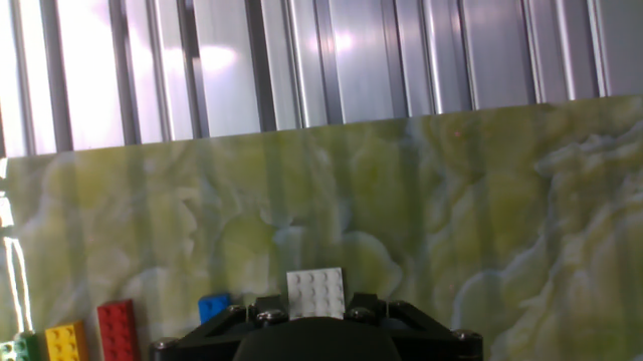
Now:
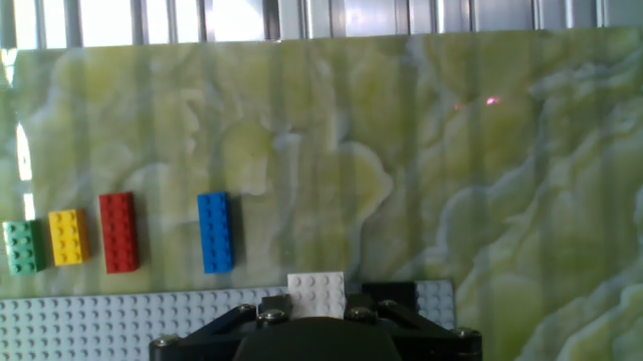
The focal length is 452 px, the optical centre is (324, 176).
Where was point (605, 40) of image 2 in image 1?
[609, 110]
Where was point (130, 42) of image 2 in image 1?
[121, 143]
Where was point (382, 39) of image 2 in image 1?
[380, 123]
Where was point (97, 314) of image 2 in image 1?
out of view
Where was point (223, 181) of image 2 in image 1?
[225, 281]
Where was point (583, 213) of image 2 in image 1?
[600, 290]
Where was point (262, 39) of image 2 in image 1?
[258, 132]
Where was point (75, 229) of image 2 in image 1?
[74, 345]
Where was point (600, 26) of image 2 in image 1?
[603, 96]
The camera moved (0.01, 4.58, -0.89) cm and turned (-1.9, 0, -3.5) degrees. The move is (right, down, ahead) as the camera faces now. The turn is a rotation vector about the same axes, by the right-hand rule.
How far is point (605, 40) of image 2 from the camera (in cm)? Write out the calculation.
In image 1: (609, 110)
Lens distortion: small
Without the rotation = (609, 110) rotated by (1.9, 0, 3.5) degrees = (614, 112)
Disparity in y = 112 - 40 = 72 px
Pixels from centre = 112 - 176 = -64 px
Depth = (focal length * move down - pixels from centre * move ahead) / disparity = (452 * 4.58 - (-64) * (-0.89)) / 72 = (2070.16 - 56.96) / 72 = 2013.2 / 72 = 28.0 cm
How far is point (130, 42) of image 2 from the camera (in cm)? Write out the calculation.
In image 1: (121, 143)
Lens distortion: small
Without the rotation = (121, 143) rotated by (1.9, 0, 3.5) degrees = (123, 116)
Disparity in y = 116 - 42 = 74 px
Pixels from centre = 116 - 176 = -60 px
Depth = (focal length * move down - pixels from centre * move ahead) / disparity = (452 * 4.58 - (-60) * (-0.89)) / 74 = (2070.16 - 53.4) / 74 = 2016.76 / 74 = 27.3 cm
